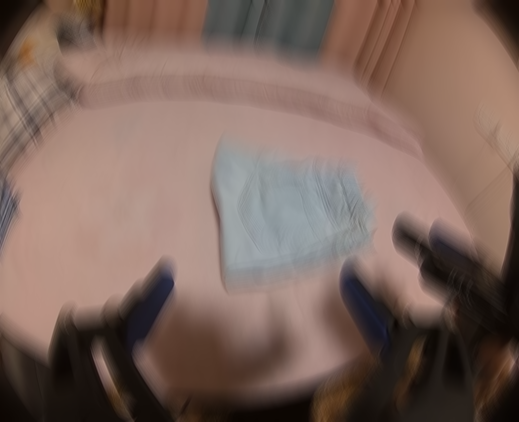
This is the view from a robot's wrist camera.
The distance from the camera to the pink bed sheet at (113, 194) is 10 in.
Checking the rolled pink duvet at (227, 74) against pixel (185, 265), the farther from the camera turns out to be the rolled pink duvet at (227, 74).
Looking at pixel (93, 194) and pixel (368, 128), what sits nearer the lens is pixel (93, 194).
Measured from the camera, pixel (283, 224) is 11 in away.
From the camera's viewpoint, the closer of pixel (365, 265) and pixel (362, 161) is pixel (365, 265).
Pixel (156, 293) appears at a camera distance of 3 in.
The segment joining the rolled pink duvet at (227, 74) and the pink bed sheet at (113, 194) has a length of 21 in.
